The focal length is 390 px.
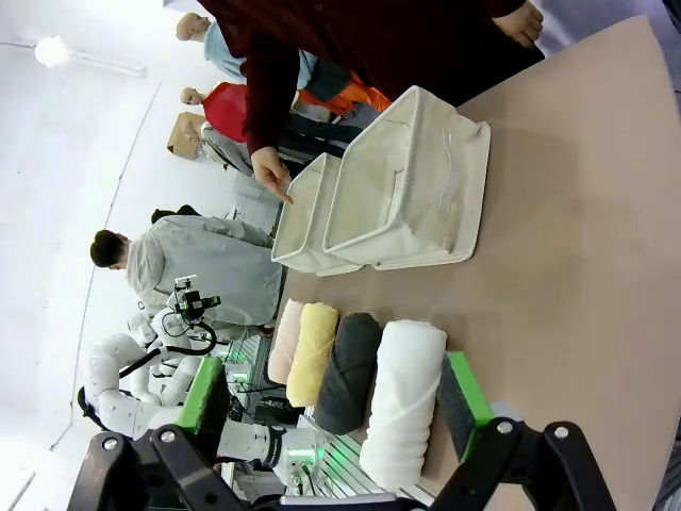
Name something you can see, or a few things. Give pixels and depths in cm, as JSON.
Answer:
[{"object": "white towel", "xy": [404, 399], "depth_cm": 45.0}]

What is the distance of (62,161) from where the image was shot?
393.3 centimetres

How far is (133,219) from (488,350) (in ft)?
16.142

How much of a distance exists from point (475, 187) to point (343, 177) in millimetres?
295

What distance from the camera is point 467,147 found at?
20.94 inches

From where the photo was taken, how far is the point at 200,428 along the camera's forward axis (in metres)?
0.102

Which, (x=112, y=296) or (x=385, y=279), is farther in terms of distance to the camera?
(x=112, y=296)

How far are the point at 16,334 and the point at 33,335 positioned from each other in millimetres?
273

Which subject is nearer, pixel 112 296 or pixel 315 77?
pixel 315 77

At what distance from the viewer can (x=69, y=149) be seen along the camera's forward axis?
395.7 centimetres

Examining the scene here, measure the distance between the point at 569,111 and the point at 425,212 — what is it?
9.01 inches

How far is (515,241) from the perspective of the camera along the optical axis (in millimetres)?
438

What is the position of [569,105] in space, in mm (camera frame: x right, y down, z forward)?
(283, -195, 393)

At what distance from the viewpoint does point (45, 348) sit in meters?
3.913

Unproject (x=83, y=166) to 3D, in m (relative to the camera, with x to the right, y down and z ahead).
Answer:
(-3.289, -1.232, 4.069)

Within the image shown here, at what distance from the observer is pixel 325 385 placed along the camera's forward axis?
0.638m

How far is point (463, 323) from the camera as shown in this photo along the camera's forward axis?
48.7 cm

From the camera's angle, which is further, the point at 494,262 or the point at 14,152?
the point at 14,152
